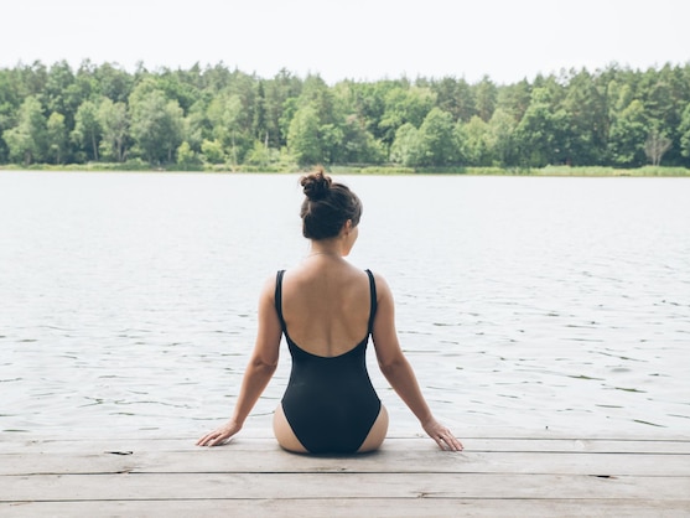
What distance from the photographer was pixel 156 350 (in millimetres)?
10739

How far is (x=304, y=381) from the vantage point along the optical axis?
3.53 m

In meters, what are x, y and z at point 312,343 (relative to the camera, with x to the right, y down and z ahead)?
(-0.13, 0.34, 3.51)

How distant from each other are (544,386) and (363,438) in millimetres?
6138

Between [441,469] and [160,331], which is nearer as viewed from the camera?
[441,469]

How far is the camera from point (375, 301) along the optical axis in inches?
137

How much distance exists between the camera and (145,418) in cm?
782

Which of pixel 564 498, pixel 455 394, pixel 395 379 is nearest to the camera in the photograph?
pixel 564 498

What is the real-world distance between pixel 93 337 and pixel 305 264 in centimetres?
856

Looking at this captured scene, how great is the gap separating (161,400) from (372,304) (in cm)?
540

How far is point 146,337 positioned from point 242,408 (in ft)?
26.7

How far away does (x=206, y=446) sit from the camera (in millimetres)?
3587

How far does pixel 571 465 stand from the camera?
11.2 feet

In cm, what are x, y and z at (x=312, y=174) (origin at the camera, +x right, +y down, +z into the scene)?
(-12, -32, 334)

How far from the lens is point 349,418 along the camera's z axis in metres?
3.51

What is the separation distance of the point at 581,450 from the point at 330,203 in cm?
143

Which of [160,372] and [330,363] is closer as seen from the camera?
[330,363]

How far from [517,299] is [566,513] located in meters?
12.9

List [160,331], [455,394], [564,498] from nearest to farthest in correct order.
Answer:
[564,498] < [455,394] < [160,331]

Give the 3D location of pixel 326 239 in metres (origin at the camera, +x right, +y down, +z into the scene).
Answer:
(-0.07, -0.08, 3.47)

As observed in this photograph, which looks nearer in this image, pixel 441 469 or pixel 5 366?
pixel 441 469

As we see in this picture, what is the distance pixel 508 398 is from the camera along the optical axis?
8751mm

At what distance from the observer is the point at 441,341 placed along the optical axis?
11659mm
